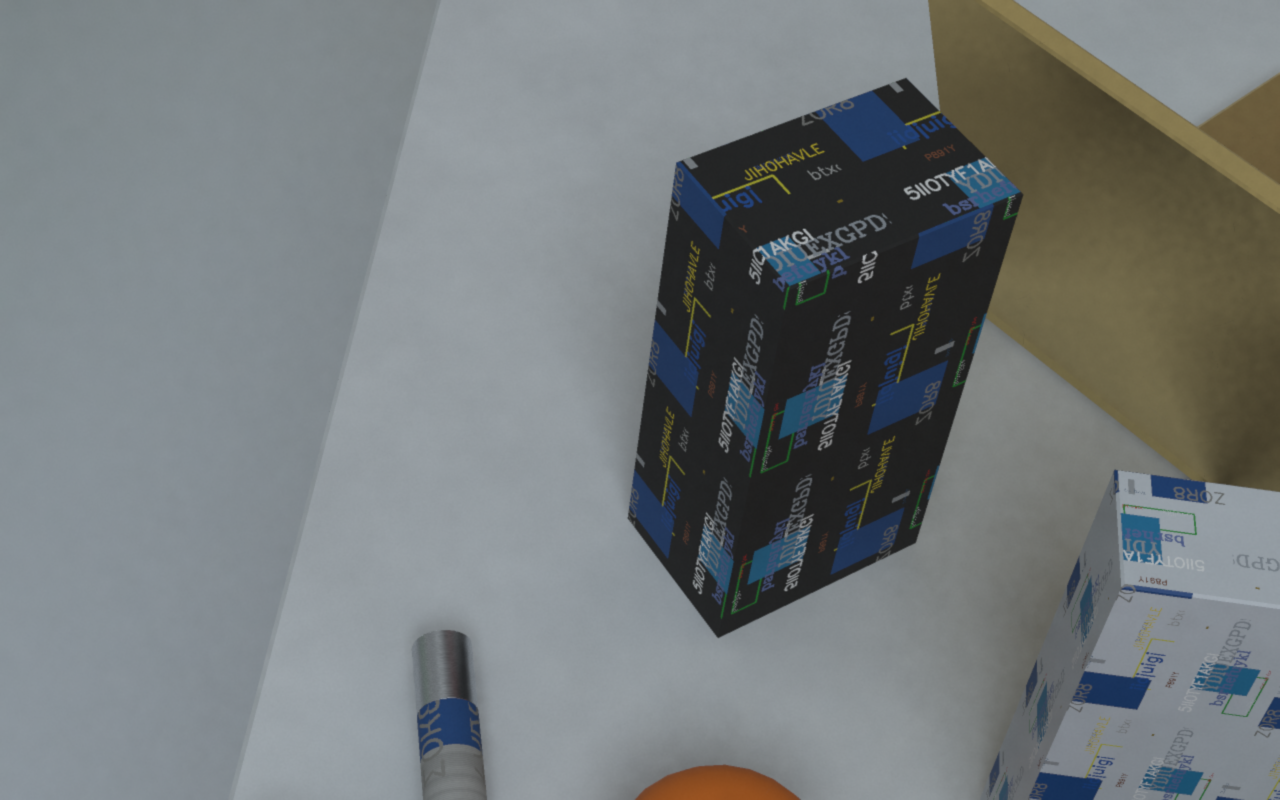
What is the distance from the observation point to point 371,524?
78.1 centimetres

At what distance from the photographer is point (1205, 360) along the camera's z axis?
74.2 cm

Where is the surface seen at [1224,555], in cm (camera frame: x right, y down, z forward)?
(15.8, 4.2, 57.3)

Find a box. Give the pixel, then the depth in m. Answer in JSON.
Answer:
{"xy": [812, 347], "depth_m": 0.655}

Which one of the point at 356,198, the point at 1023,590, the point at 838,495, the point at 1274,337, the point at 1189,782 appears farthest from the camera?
the point at 356,198

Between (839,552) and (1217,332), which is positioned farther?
(839,552)

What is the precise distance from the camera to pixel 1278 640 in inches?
22.61

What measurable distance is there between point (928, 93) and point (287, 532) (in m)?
0.721

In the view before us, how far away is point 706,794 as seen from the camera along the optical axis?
64.3 cm

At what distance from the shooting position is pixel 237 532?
1.527 m

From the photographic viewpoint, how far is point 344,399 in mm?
820

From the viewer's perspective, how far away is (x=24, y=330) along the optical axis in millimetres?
1634

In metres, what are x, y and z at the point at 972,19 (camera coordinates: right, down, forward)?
(0.109, -0.124, 0.691)

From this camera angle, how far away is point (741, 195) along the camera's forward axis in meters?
0.648

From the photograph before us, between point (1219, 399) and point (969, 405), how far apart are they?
117 mm

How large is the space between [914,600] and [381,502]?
0.659 feet

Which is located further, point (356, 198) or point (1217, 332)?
point (356, 198)

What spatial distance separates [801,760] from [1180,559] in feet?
0.660
